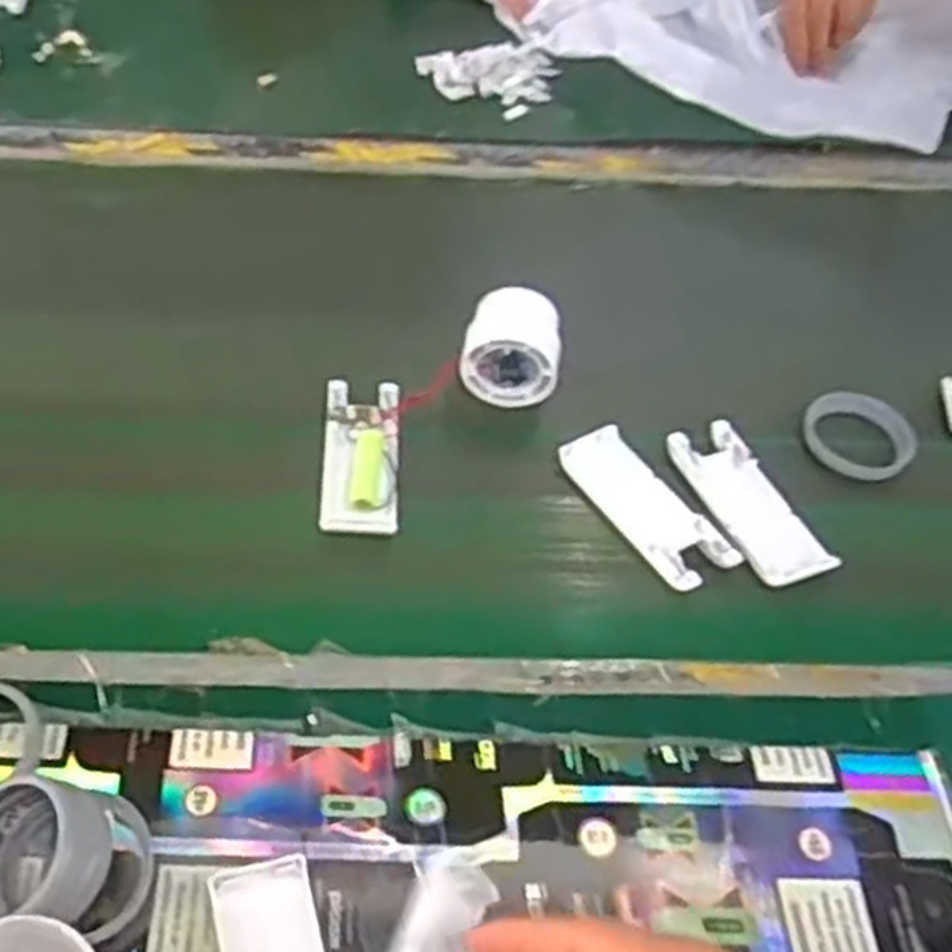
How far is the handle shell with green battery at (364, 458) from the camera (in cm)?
59.2
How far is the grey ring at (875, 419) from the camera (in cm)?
62.4
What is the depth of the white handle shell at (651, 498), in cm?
58.1
